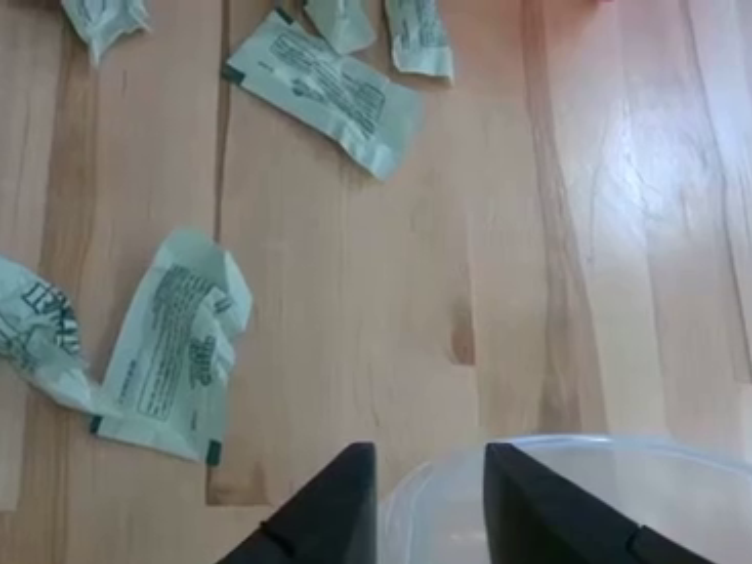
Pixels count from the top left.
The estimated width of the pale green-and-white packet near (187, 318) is 2.9 centimetres.
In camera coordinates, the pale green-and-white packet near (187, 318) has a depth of 17.5 centimetres.
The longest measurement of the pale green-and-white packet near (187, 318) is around 5.8 centimetres.
